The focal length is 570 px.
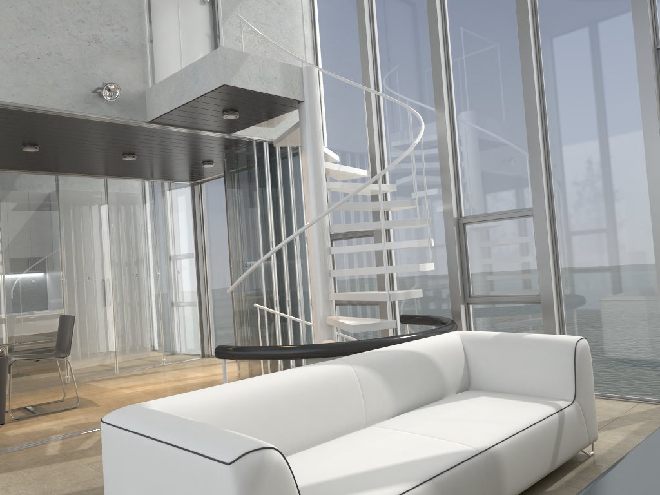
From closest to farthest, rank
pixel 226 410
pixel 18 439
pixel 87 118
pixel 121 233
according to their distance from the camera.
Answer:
1. pixel 226 410
2. pixel 18 439
3. pixel 87 118
4. pixel 121 233

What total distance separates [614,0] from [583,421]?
3328mm

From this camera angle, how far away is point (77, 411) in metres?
5.58

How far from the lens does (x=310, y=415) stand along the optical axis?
273 centimetres

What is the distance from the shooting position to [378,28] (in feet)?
20.6

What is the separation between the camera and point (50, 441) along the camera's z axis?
4.53 m

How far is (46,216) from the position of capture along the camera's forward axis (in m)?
7.23

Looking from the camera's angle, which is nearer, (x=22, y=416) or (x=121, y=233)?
(x=22, y=416)

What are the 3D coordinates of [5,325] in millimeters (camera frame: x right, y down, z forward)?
(-3892, 931, 6855)

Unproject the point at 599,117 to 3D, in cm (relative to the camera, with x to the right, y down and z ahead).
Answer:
(219, -106, 465)

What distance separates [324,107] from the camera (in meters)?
6.89

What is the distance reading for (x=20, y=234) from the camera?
7029 mm

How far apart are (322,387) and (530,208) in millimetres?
3063

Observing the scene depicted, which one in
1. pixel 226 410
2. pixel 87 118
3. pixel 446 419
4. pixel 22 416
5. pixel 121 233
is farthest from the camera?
pixel 121 233

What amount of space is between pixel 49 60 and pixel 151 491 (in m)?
4.06

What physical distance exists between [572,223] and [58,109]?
4409 millimetres

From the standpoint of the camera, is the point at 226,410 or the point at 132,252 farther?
the point at 132,252

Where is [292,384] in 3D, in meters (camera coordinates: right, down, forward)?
(-0.18, 0.66, 2.73)

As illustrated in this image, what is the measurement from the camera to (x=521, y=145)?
5.13 m

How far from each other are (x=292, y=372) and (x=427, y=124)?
3.73m

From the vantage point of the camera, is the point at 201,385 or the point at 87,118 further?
the point at 201,385

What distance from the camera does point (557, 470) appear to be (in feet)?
10.4

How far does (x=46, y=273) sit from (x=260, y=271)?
297 cm
